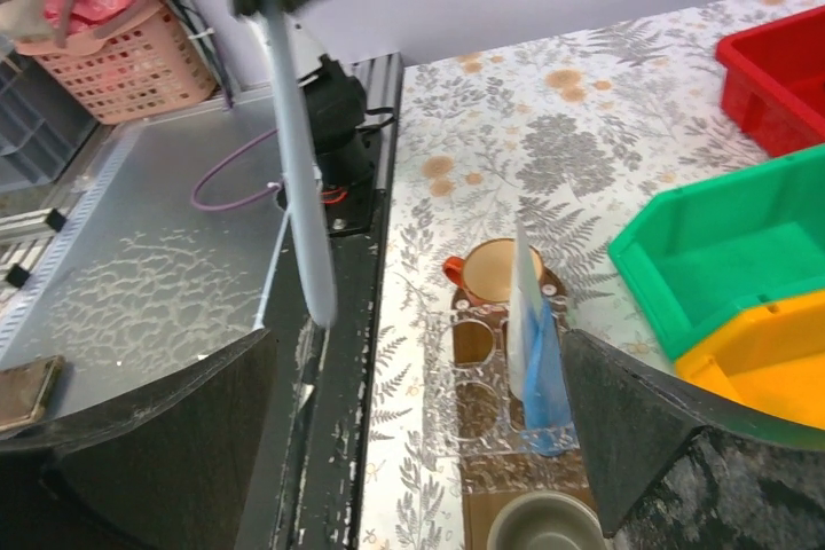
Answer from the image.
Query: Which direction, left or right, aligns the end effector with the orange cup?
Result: right
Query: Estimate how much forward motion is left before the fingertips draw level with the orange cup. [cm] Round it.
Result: 17 centimetres
